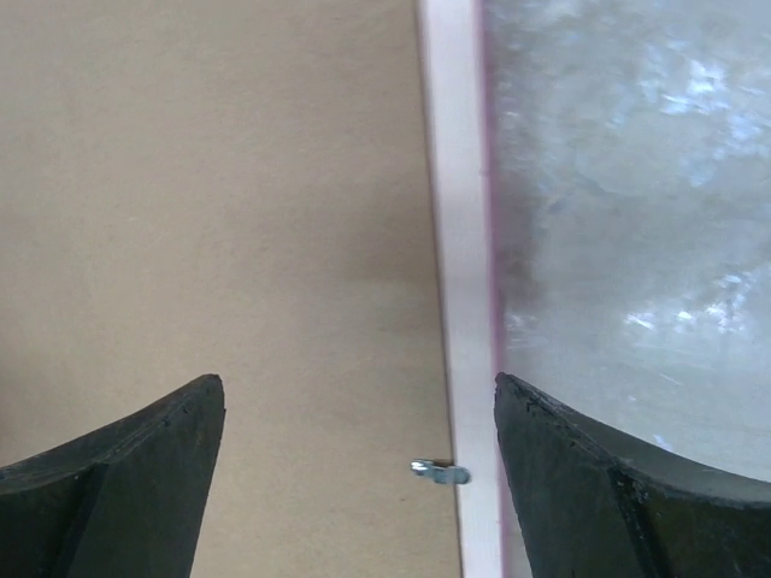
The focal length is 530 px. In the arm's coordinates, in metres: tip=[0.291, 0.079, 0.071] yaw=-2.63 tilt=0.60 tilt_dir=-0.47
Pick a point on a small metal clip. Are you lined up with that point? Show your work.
Small metal clip: pixel (447, 475)
Where the gripper would land if lowered straight down: (415, 320)
Offset right in the picture: about 0.015 m
Offset up in the picture: about -0.067 m
Picture right, in the arm's axes = (cos(yaw), sin(yaw)) = (cos(-2.63), sin(-2.63)) = (-0.872, -0.490)
Picture up, in the arm's axes = (-sin(yaw), cos(yaw)) = (0.490, -0.872)
Move = offset right * picture right + offset up * picture up = 0.015 * (-0.872, -0.490) + (-0.067) * (0.490, -0.872) = (-0.046, 0.051) m
New position = tip + move = (0.291, 0.079) + (-0.046, 0.051) = (0.245, 0.130) m
Distance to move = sqrt((-0.046)^2 + 0.051^2) = 0.069 m
Lined up (within 0.02 m)? 0.069 >= 0.02, so no
